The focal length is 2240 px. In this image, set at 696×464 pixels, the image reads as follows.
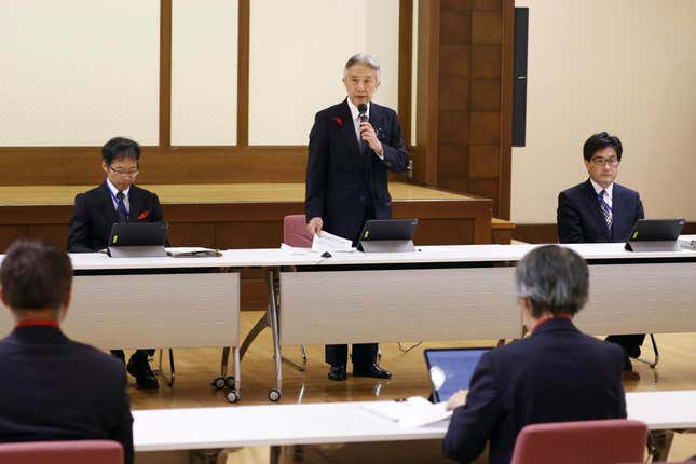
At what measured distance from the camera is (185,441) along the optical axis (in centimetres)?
510

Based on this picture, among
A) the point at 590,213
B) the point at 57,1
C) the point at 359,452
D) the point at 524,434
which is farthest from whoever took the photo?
the point at 57,1

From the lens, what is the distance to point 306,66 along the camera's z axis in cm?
1729

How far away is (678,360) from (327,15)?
604 cm

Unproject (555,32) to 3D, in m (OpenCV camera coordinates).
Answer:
(1.85, -1.78, 20.00)

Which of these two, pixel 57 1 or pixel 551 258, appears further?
pixel 57 1

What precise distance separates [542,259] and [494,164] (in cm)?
1217

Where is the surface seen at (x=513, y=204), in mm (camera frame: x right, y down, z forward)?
(1478, -246, 20072)

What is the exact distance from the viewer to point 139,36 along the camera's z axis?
54.6 feet

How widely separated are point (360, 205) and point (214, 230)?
11.8 feet

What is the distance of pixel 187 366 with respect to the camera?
38.1 feet

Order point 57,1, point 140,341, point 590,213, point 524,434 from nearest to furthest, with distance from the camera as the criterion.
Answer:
1. point 524,434
2. point 140,341
3. point 590,213
4. point 57,1

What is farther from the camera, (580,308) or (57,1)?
(57,1)

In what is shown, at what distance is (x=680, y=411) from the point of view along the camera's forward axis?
5758mm

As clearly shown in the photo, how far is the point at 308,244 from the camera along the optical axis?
1109cm

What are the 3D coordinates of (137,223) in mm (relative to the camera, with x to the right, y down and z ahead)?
(-921, -35, 9807)

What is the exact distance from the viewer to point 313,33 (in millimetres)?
17277

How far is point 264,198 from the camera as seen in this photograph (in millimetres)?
14977

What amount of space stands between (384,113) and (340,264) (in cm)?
115

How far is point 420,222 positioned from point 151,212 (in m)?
4.26

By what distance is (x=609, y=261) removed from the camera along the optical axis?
10724mm

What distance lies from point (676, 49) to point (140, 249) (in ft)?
37.7
